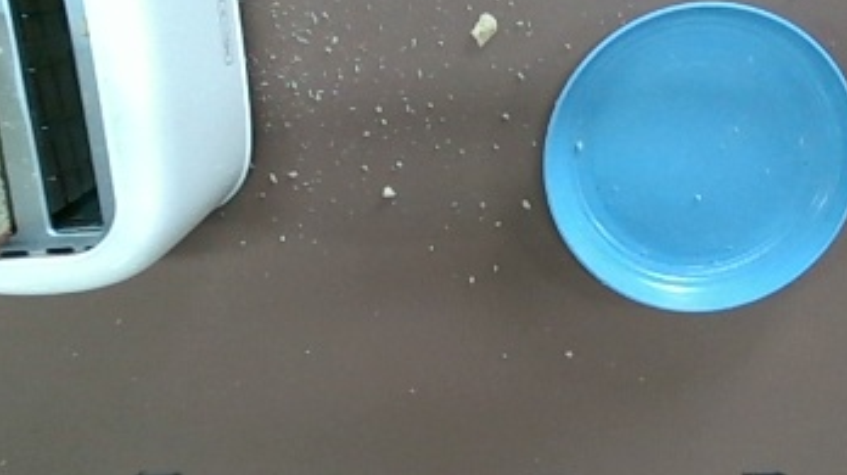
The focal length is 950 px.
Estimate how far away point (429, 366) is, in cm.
63.6
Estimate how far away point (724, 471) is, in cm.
65.9
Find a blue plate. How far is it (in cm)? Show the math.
Position in the image: (704, 140)
Edges: (703, 3), (703, 310)
Size in the image = 310 - 3 = 307 px
Physical size ~ 19.6 cm
Depth = focal length * physical size / size in the image = 950 * 19.6 / 307 = 60.7 cm
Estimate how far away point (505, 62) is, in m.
0.590
